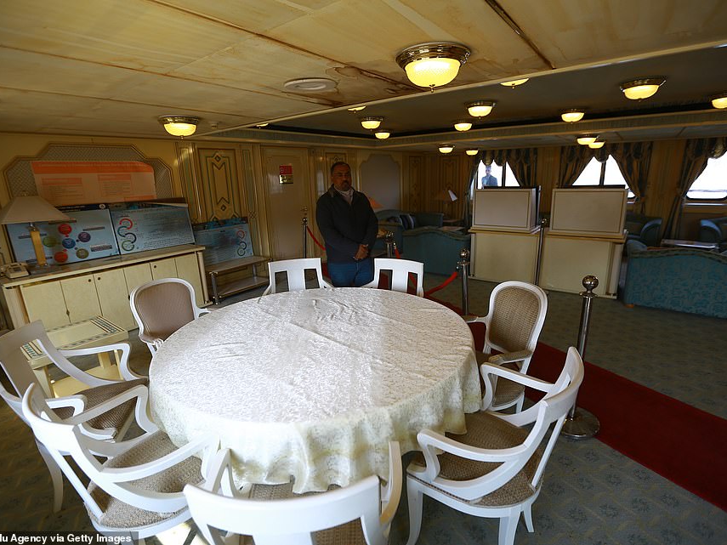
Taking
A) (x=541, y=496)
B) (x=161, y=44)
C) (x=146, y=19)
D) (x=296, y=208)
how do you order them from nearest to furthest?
(x=146, y=19), (x=161, y=44), (x=541, y=496), (x=296, y=208)

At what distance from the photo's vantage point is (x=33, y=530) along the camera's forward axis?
1.71 meters

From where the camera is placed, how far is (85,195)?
13.2 ft

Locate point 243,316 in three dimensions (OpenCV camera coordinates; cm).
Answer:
(-73, 27, 227)

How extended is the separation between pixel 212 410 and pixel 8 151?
3.93m

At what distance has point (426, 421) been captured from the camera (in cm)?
143

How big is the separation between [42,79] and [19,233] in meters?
2.57

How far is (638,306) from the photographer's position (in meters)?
4.21

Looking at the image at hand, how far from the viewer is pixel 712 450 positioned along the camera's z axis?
2.09 m

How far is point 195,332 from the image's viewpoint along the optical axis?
2.05 metres

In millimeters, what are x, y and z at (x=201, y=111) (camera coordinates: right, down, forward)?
(-1315, -1307, 3027)

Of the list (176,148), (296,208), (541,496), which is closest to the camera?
(541,496)

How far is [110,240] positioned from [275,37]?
12.2 ft

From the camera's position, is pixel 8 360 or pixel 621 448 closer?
pixel 8 360

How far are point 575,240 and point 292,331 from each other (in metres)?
4.05

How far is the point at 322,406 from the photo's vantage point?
1343 millimetres

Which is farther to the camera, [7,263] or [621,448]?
[7,263]

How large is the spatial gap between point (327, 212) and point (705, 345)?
11.6ft

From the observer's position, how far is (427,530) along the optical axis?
5.46 feet

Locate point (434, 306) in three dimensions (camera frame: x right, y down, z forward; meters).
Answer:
(0.44, 0.21, 2.31)

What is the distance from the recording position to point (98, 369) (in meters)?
2.87

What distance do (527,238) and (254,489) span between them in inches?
182
